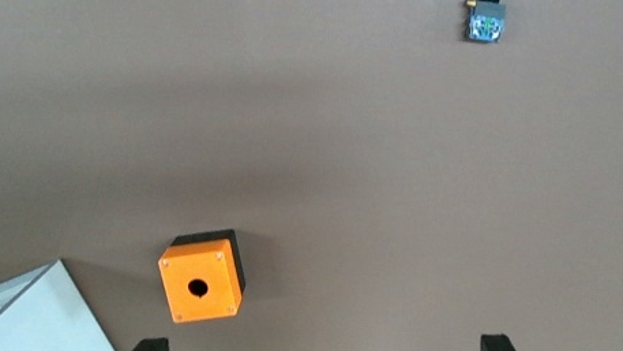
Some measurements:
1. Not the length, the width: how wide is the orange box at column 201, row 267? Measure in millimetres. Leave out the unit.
86
